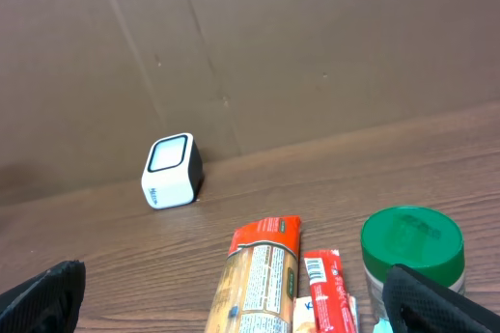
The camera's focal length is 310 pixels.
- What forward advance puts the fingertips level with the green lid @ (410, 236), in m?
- 0.109 m
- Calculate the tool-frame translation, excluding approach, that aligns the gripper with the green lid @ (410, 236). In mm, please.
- Right by 124 mm, down by 68 mm
